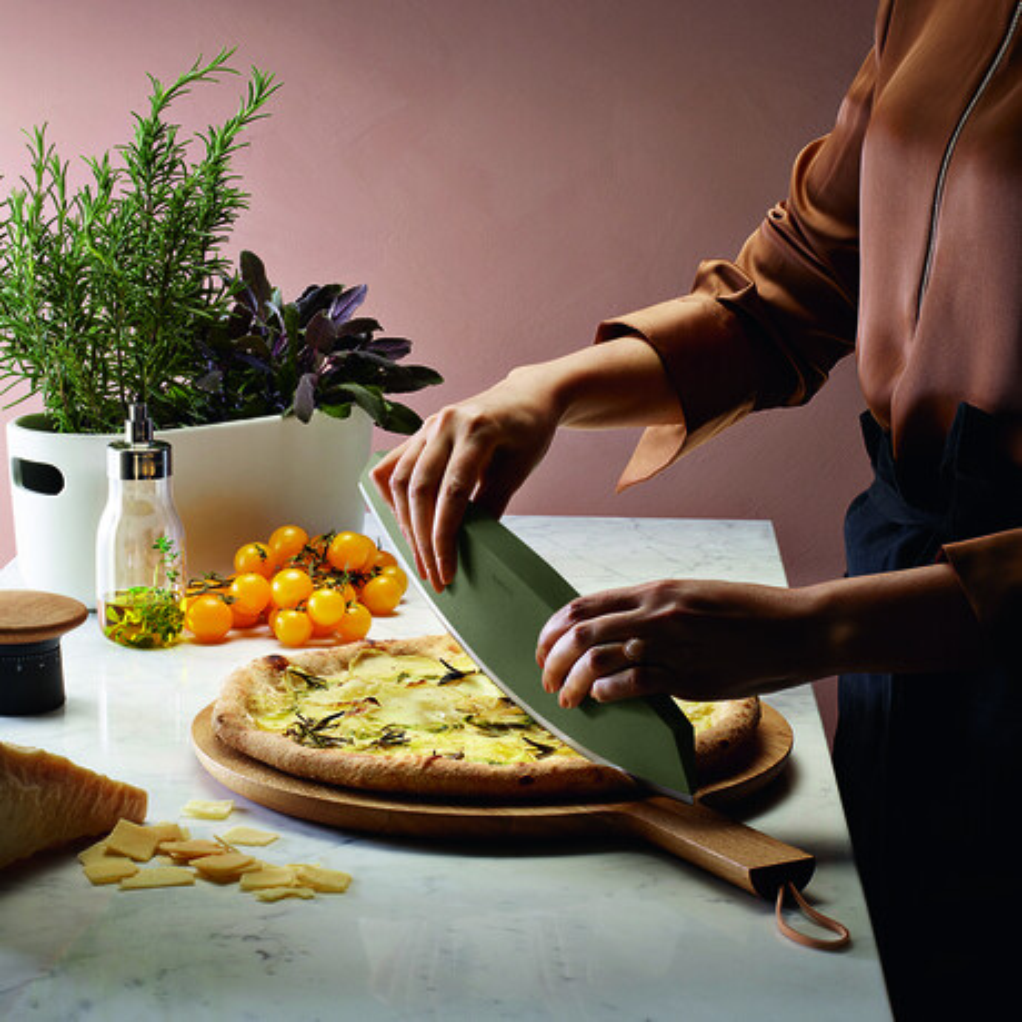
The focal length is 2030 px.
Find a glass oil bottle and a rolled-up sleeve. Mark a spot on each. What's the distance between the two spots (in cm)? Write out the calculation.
Glass oil bottle: at (141, 543), depth ≈ 138.4 cm
Rolled-up sleeve: at (765, 301), depth ≈ 128.8 cm
Gap across the image ≈ 44.1 cm
Depth gap = 138.4 - 128.8 = 9.6 cm
Straight-line distance = √(gap across the image² + depth gap²) = √(44.1² + 9.6²) = 45.1 cm
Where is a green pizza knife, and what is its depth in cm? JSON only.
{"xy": [512, 634], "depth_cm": 110.5}
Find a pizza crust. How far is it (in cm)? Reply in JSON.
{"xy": [441, 765], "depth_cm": 105.9}
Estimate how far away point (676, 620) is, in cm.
101.6
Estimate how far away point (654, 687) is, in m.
1.02
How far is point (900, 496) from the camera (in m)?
1.16
